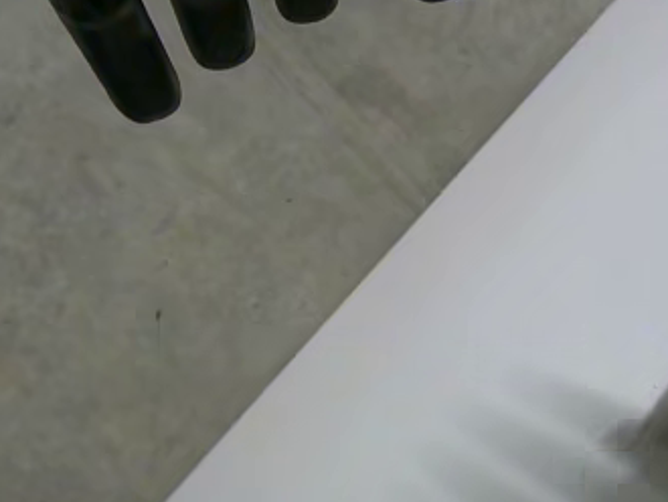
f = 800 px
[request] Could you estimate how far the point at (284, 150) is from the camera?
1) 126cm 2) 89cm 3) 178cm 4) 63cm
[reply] 4) 63cm
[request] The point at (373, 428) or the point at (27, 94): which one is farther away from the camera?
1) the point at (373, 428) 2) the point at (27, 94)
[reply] 2) the point at (27, 94)
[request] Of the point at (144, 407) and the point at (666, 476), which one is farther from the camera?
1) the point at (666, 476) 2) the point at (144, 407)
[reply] 2) the point at (144, 407)
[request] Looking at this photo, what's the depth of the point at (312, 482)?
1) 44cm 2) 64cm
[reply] 1) 44cm
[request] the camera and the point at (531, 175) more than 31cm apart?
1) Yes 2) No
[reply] 1) Yes
